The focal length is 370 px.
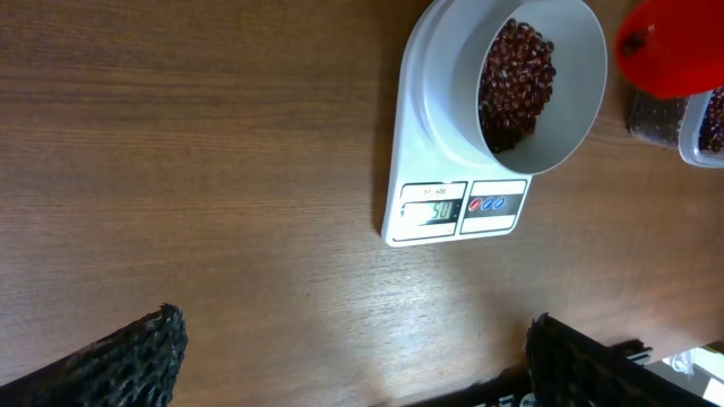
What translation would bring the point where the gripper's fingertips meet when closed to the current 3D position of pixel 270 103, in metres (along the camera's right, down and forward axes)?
(-0.065, -0.106, 0.168)

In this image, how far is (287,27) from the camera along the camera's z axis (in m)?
0.253

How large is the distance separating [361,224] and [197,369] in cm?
18.2

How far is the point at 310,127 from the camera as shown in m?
0.280

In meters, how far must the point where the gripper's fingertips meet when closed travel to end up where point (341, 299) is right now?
0.250

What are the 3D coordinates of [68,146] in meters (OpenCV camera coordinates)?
(-0.181, -0.035, 0.224)

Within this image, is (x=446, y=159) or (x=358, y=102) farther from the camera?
(x=446, y=159)

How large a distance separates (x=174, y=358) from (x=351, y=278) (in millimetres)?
244

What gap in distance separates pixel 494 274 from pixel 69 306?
38.6 centimetres

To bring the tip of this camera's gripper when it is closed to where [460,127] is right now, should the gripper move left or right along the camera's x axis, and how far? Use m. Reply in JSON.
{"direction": "right", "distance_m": 0.072}

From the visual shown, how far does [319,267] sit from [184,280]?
10.6cm

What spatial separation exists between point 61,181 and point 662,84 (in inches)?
14.08

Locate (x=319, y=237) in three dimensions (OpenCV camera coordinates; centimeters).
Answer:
(-3.6, 2.9, 31.1)

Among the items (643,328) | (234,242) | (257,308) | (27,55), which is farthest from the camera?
(643,328)

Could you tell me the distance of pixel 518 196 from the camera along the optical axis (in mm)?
363

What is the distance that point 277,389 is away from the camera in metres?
0.341

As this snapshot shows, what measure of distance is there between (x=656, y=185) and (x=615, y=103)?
16.3 centimetres

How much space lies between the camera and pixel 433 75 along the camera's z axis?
26.3cm

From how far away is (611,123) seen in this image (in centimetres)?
41.4

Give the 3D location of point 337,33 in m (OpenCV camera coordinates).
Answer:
(-0.018, -0.124, 0.267)

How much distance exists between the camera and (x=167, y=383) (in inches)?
3.70

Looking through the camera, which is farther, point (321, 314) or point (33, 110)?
point (321, 314)

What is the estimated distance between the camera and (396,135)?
29.3 centimetres

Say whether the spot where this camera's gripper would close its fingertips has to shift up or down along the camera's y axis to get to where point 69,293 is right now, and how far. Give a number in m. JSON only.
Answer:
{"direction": "down", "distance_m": 0.028}

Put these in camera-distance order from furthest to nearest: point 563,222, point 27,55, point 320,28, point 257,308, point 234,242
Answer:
point 563,222
point 257,308
point 234,242
point 320,28
point 27,55

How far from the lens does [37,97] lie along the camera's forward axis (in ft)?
0.693
